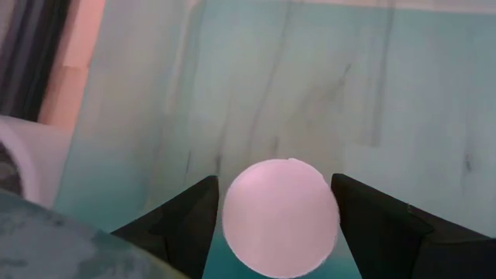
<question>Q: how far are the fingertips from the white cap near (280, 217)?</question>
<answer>About 0.7 in.</answer>
